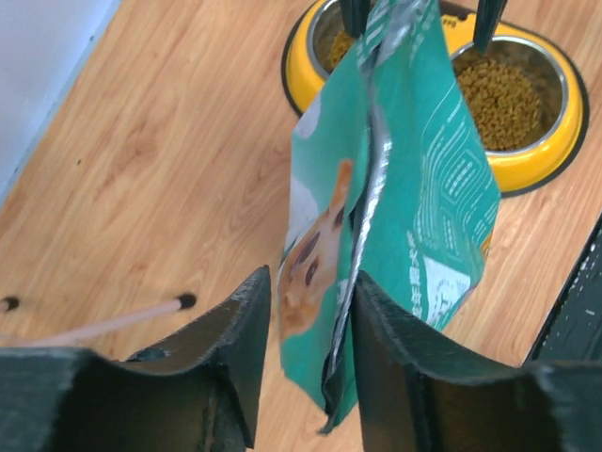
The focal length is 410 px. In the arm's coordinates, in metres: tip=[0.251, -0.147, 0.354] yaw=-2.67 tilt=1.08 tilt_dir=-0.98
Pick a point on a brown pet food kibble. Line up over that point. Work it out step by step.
Brown pet food kibble: at (501, 98)
Spot straight below the gripper: (368, 294)
Offset right in the picture ≈ 0.154 m
Offset up in the picture ≈ 0.221 m
Picture right, in the arm's axes = (cos(yaw), sin(yaw)) = (cos(-2.67), sin(-2.67)) = (-0.891, -0.454)
Picture up, in the arm's axes = (-sin(yaw), cos(yaw)) = (0.454, -0.891)
Move = offset right × picture right + offset up × picture up = 0.154 × (-0.891, -0.454) + 0.221 × (0.454, -0.891) = (-0.037, -0.267) m
Goal = tip + move = (0.251, -0.147) + (-0.037, -0.267) = (0.214, -0.414) m
Distance to move = √((-0.037)² + (-0.267)²) = 0.270 m
Lined up before the move (within 0.02 m)? 0.270 ≥ 0.02, so no
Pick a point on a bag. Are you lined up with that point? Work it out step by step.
Bag: at (404, 75)
Spot straight below the gripper: (368, 294)
Offset right in the picture ≈ 0.037 m
Offset up in the picture ≈ 0.090 m
Picture right, in the arm's axes = (cos(yaw), sin(yaw)) = (cos(-2.67), sin(-2.67)) = (-0.891, -0.454)
Picture up, in the arm's axes = (-sin(yaw), cos(yaw)) = (0.454, -0.891)
Move = offset right × picture right + offset up × picture up = 0.037 × (-0.891, -0.454) + 0.090 × (0.454, -0.891) = (0.008, -0.097) m
Goal = tip + move = (0.251, -0.147) + (0.008, -0.097) = (0.259, -0.244) m
Distance to move = √(0.008² + (-0.097)²) = 0.097 m
Lined up (within 0.02 m)? 0.097 ≥ 0.02, so no
